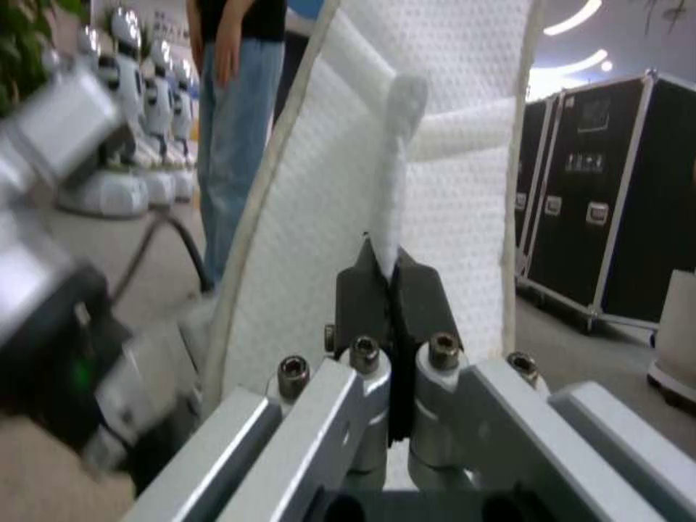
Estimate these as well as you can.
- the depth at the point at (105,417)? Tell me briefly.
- Approximately 14.1 centimetres.
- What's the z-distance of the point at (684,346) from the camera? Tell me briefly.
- The depth is 160.5 centimetres.
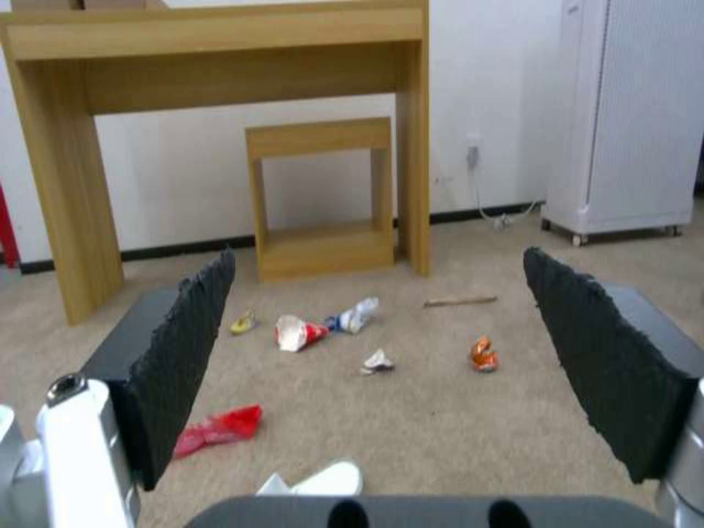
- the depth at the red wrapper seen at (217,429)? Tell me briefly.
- Approximately 74.7 centimetres.
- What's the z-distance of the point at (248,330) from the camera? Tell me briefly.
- The depth is 115.5 centimetres.
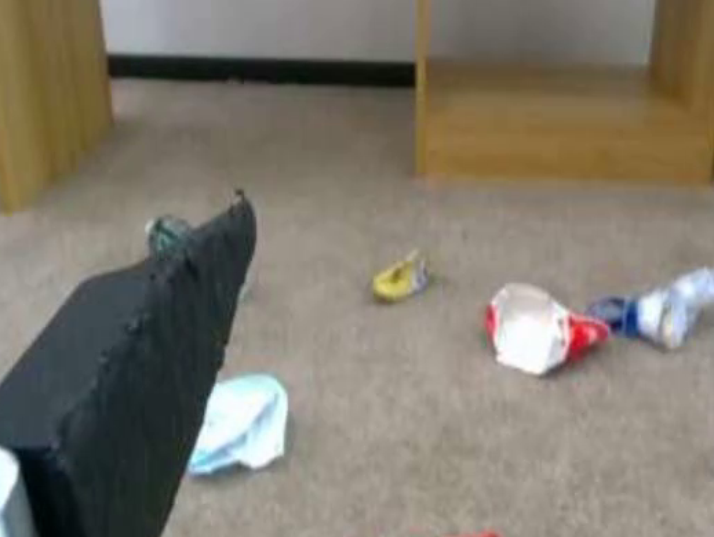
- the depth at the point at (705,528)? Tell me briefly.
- Approximately 59.8 centimetres.
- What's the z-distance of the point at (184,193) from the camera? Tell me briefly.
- The depth is 121.6 centimetres.
